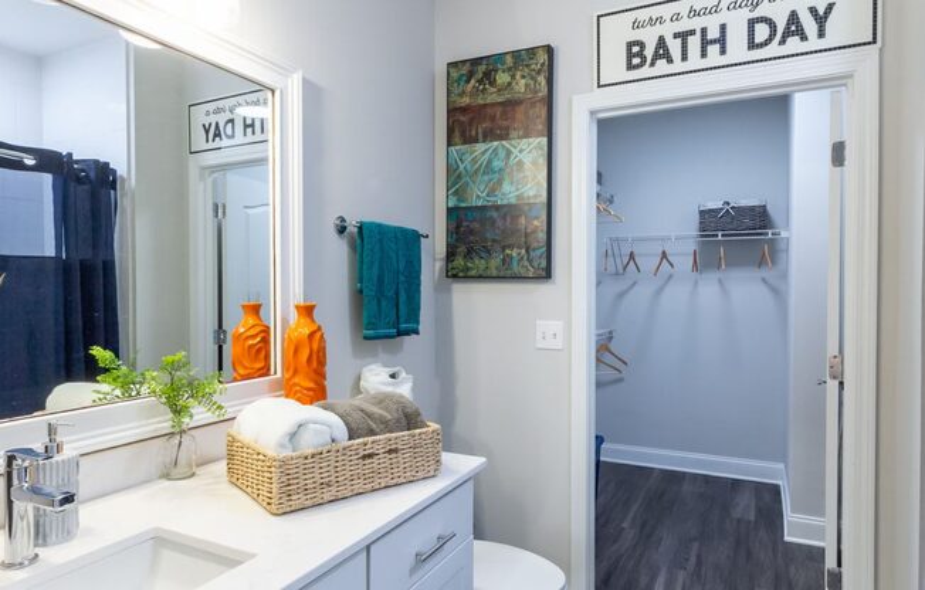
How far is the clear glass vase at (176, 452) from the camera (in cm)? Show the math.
Edge pixels: (178, 432), (178, 480)
Physical size ≈ 10.6 cm
Apparent size = 480 − 432 = 48 px
Focal length ≈ 580 px
Distance = focal length × physical size / apparent size = 580 × 10.6 / 48 = 128.1 cm
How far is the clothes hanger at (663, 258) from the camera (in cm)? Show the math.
Edge pixels: (665, 248), (655, 276)
Physical size ≈ 20.2 cm
Apparent size = √((665 − 655)² + (276 − 248)²) = 30 px
Distance = focal length × physical size / apparent size = 580 × 20.2 / 30 = 390.5 cm
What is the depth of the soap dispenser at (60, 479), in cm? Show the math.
Edge pixels: (56, 422), (53, 545)
Physical size ≈ 20.6 cm
Apparent size = √((56 − 53)² + (545 − 422)²) = 123 px
Distance = focal length × physical size / apparent size = 580 × 20.6 / 123 = 97.1 cm
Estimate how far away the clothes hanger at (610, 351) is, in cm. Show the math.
Edge pixels: (596, 348), (627, 363)
Physical size ≈ 24.1 cm
Apparent size = √((627 − 596)² + (363 − 348)²) = 34 px
Distance = focal length × physical size / apparent size = 580 × 24.1 / 34 = 411.1 cm
